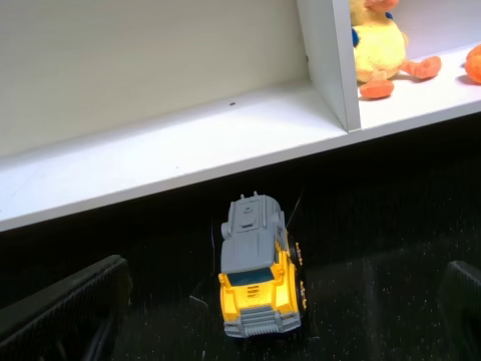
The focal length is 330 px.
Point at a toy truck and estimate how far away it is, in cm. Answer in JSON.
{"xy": [260, 282], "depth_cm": 23.1}
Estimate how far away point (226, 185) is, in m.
0.449
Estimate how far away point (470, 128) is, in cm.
42.2
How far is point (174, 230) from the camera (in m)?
0.395
